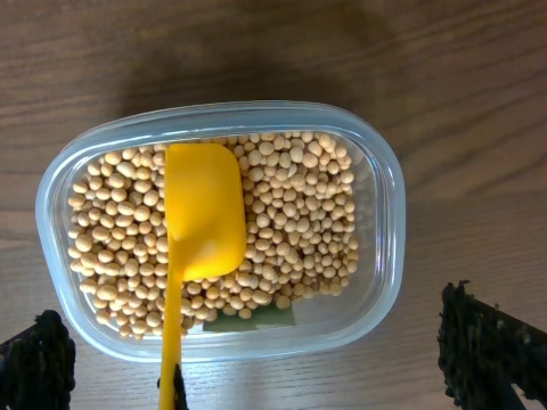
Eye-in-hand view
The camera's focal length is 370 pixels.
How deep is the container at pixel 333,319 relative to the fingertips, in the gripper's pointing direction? 2.8in.
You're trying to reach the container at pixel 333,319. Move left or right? Right.
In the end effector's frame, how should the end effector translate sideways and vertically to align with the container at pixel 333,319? Right 1.8in; down 2.3in.
